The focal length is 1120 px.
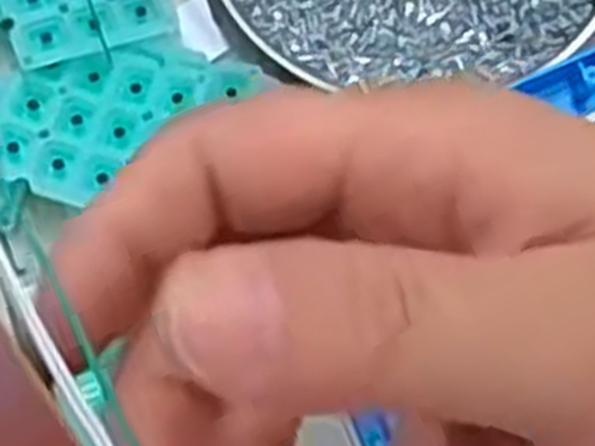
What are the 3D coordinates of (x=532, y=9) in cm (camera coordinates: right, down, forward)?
(7.5, -6.9, 35.2)

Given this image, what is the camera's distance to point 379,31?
359 mm

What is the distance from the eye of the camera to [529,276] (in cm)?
14.8

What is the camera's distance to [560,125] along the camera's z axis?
16.6 centimetres

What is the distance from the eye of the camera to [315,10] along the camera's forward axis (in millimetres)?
360

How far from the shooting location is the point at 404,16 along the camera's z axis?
36.1 centimetres

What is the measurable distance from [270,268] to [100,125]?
21.3cm

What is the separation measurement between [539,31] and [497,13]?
15 millimetres

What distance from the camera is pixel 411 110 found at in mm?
169

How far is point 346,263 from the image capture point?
14.2 centimetres

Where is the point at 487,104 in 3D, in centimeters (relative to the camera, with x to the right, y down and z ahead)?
(2.9, -1.8, 17.0)

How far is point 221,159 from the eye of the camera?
173 mm

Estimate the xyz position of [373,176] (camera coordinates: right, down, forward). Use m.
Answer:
(0.011, -0.007, 0.168)

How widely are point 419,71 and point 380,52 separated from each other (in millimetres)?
14

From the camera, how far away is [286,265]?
14.1cm
